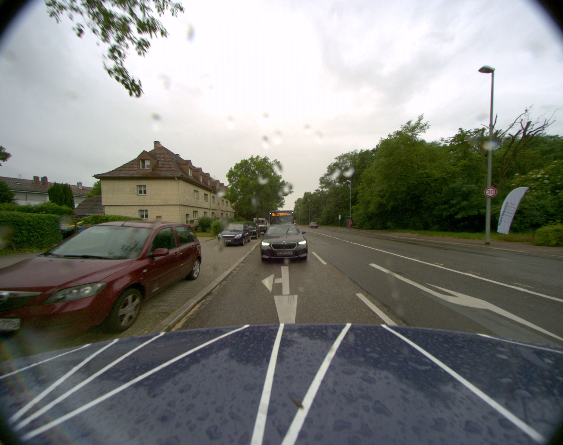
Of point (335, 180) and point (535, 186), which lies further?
point (335, 180)

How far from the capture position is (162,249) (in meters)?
4.27

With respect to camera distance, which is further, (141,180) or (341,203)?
(341,203)

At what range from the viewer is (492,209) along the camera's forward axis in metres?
16.4

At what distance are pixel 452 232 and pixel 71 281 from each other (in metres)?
25.0

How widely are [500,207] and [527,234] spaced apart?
312cm

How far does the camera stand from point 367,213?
124 ft

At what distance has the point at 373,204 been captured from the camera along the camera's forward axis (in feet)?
104

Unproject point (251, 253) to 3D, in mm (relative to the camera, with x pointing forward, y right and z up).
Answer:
(10867, -1710, -1553)

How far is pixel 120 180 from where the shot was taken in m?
20.8

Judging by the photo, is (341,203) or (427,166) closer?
(427,166)

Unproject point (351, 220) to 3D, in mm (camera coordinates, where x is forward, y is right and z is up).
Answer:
(48039, 16718, 972)

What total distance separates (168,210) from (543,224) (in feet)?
104

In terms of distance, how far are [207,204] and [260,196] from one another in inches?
479

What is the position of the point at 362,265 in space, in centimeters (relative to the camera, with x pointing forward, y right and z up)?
(725, 294, -150)

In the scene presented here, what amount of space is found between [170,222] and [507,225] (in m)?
29.1

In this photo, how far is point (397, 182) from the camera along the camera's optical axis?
2275cm

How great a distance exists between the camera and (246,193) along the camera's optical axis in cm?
2309

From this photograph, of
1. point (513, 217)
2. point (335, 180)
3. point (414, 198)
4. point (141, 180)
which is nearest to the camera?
point (513, 217)

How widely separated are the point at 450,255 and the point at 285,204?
41.6 m

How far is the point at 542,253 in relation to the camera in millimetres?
9348

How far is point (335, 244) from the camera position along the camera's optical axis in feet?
44.7

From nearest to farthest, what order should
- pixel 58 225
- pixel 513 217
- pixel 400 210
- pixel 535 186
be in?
1. pixel 58 225
2. pixel 513 217
3. pixel 535 186
4. pixel 400 210
